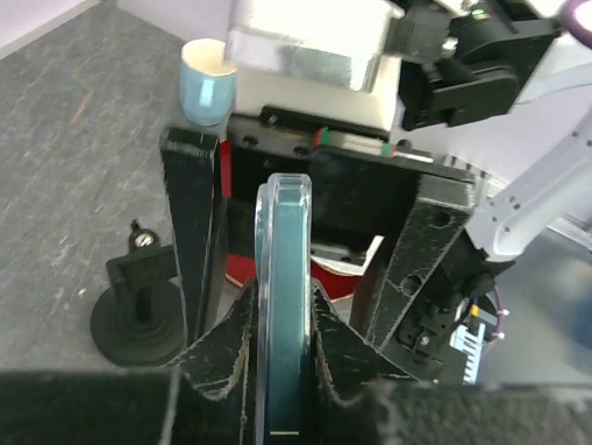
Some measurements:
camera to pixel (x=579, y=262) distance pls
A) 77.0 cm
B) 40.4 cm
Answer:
A
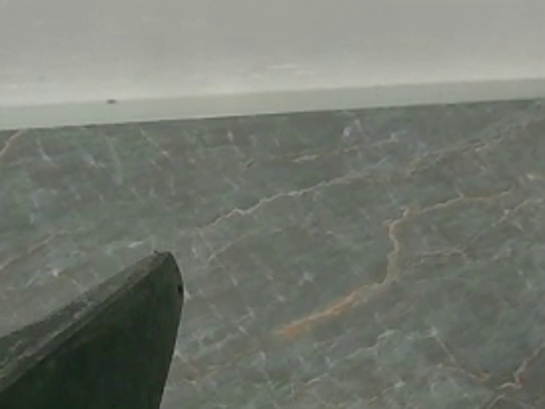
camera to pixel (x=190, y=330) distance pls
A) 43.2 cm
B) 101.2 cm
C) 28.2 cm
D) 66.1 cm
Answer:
A
